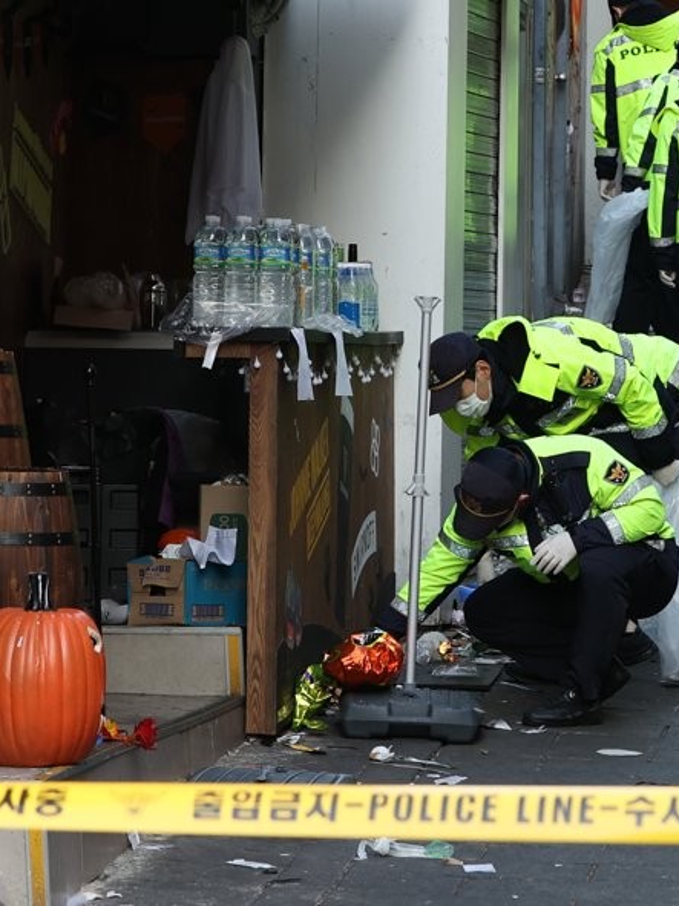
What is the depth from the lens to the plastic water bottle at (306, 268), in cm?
1739.1
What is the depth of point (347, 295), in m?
18.47
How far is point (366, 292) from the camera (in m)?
18.88
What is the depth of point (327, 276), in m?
17.84
